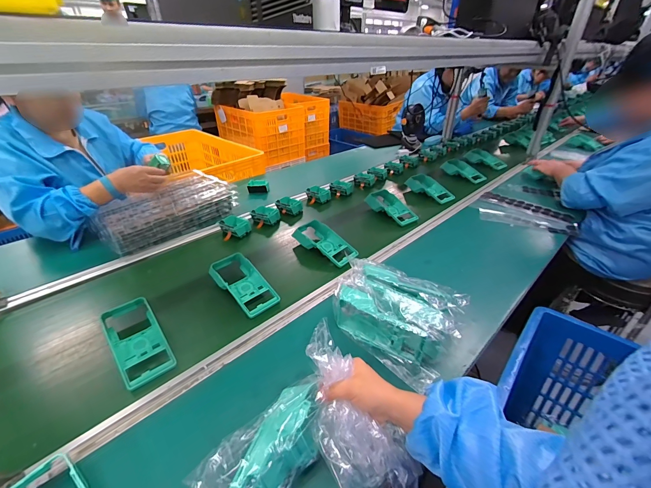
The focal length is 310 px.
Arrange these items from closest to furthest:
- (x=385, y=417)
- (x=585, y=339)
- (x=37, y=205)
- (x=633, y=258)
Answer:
1. (x=385, y=417)
2. (x=585, y=339)
3. (x=37, y=205)
4. (x=633, y=258)

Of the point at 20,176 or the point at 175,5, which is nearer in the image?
the point at 175,5

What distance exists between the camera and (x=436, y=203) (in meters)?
1.140

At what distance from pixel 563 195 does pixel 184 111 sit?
247.3cm

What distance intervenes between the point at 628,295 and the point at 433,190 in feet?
2.851

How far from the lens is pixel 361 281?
0.596 meters

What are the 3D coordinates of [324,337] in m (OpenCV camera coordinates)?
(-0.001, 0.136, 0.447)

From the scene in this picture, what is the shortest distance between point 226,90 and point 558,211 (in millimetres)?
2413

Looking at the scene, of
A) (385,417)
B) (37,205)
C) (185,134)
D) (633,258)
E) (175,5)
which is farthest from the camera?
(185,134)

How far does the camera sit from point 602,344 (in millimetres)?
631

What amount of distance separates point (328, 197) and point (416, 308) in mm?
662

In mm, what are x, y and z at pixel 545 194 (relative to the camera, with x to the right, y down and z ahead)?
(902, -203, 1257)

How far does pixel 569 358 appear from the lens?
69.0 centimetres

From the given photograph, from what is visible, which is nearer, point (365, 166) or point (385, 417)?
point (385, 417)

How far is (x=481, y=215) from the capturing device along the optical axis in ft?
3.507

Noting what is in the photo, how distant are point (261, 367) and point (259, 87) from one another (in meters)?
2.473

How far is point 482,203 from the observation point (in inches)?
44.70

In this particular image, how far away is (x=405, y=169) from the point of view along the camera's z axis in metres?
1.498

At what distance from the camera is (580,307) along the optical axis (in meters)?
1.394

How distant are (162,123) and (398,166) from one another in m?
1.901

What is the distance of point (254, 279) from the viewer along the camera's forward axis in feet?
2.355

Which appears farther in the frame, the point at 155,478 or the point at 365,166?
the point at 365,166

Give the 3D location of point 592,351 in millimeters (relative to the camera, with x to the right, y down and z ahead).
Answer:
(567, 229, 650)
